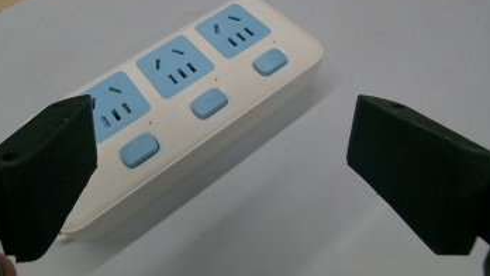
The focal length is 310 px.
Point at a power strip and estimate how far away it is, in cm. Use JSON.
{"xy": [197, 100], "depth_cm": 15.7}
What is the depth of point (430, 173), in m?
0.072
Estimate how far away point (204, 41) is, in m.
0.180
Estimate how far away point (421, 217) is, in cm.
7.5
